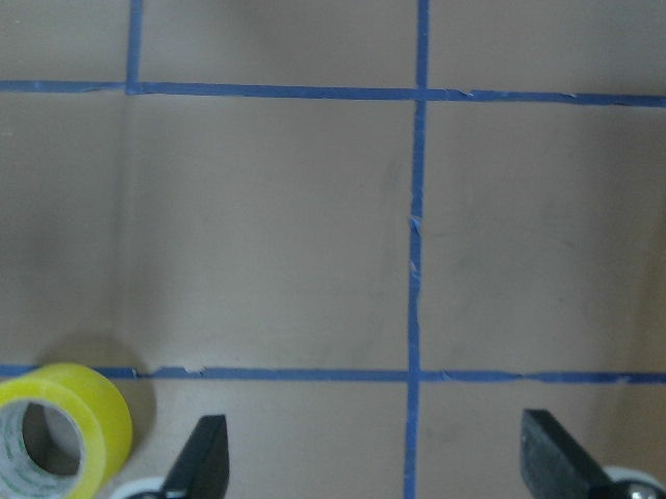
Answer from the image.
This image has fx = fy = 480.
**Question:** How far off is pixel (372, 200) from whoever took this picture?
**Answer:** About 40.1 centimeters

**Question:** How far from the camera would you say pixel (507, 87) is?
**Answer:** About 40.5 centimeters

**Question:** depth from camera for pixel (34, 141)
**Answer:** About 39.6 centimeters

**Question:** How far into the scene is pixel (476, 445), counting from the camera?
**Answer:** About 40.1 centimeters

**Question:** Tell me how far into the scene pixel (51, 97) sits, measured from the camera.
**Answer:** About 39.6 centimeters

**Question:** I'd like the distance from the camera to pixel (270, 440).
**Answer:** About 39.8 centimeters

